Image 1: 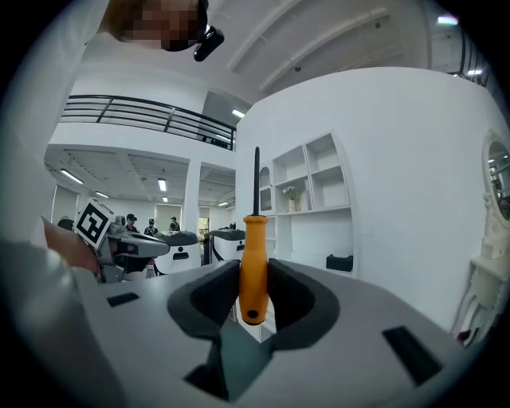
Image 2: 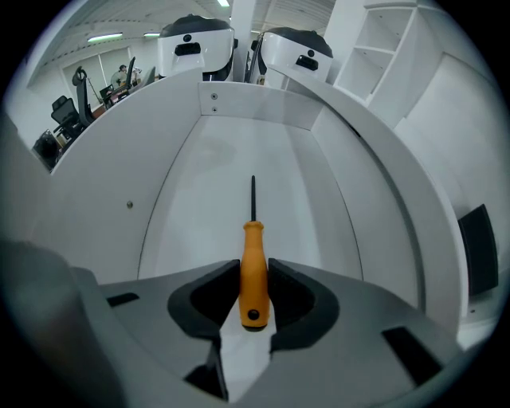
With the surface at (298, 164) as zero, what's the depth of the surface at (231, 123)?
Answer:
Just about 0.03m.
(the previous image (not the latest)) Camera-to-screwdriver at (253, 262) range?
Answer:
The screwdriver at (253, 262) sits about 0.10m away.
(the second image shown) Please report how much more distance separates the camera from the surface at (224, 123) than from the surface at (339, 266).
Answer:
Depth difference is 0.10m.
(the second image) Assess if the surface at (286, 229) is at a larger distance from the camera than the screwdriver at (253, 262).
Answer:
Yes.
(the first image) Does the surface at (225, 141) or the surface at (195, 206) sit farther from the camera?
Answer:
That's the surface at (225, 141).
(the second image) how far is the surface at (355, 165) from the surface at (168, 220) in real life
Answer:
Close to 0.28m.
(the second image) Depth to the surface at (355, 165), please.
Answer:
0.15m, roughly.
